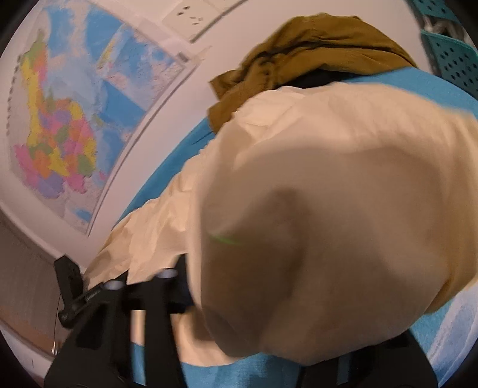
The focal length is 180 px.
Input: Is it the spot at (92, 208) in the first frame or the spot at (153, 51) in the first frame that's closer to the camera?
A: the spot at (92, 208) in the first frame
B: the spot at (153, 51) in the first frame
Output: B
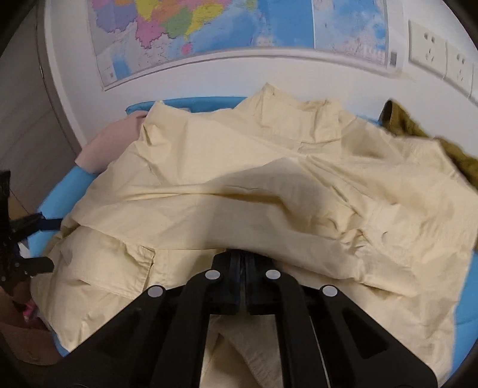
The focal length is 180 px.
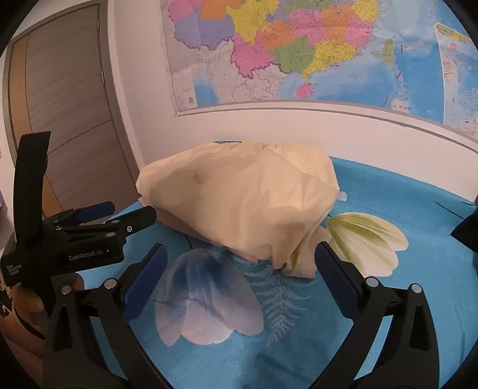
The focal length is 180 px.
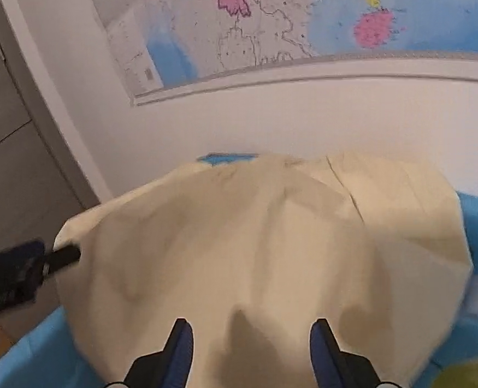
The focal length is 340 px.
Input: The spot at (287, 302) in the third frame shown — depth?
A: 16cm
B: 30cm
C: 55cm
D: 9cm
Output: A
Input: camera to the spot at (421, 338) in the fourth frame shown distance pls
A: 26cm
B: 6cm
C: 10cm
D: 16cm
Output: D
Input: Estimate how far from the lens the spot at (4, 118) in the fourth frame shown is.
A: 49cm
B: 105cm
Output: B
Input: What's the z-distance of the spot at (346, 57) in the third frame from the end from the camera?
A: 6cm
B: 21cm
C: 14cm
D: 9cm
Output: B
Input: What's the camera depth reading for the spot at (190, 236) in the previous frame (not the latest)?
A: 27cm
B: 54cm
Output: A
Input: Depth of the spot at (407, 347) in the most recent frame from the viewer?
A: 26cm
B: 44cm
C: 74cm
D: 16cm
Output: D
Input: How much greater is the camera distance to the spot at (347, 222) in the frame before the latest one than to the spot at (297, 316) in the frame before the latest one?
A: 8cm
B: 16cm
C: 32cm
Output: A
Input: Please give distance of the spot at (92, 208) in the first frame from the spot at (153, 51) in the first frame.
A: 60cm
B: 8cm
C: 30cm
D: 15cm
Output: A
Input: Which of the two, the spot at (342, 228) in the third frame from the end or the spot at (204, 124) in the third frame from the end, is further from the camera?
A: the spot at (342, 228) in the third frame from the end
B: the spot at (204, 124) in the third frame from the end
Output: B
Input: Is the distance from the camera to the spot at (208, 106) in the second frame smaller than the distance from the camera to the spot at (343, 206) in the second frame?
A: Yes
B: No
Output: B
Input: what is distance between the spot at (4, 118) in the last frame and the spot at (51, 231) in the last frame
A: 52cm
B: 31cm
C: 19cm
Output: A
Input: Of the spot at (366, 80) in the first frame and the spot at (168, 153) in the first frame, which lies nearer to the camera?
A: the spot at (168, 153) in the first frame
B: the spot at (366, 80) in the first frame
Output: B
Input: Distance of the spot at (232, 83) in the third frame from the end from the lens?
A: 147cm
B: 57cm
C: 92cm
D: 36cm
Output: D
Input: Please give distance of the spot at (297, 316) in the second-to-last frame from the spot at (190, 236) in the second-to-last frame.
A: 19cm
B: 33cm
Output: A
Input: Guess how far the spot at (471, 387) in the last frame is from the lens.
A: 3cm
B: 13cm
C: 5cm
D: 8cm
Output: B
